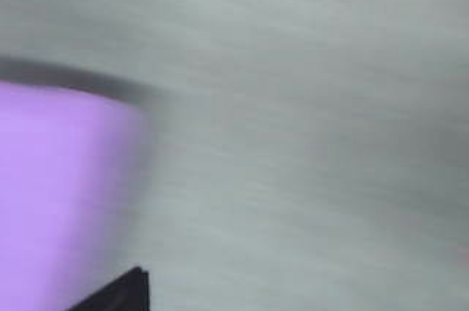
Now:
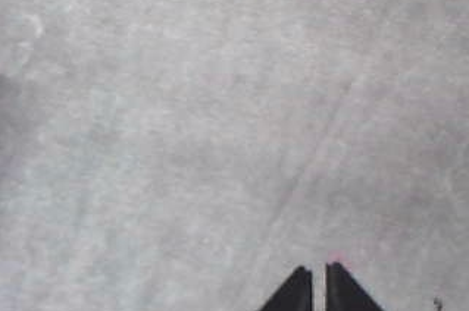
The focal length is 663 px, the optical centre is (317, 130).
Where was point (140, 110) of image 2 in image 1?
[292, 114]
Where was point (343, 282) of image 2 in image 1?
on the gripper
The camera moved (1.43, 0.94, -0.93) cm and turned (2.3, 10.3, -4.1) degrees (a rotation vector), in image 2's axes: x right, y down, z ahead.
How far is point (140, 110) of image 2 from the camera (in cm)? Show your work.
Same point in image 1: (292, 114)
Lens distortion: small
With the camera's turn undone = (292, 114) rotated by (-2.3, -10.3, 4.1) degrees = (171, 134)
Parallax in x = 171 - 140 = 31 px
Pixels from centre = 171 - 317 = -146 px
Depth = (focal length · move right - pixels from centre · move ahead) / parallax = (663 · 1.43 - (-146) · (-0.93)) / 31 = (948.09 - 135.78) / 31 = 812.31 / 31 = 26.2 cm
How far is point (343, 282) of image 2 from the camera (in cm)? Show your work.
Same point in image 1: it moves with the camera, so can't triangulate
Estimated depth ≈ 11.7 cm
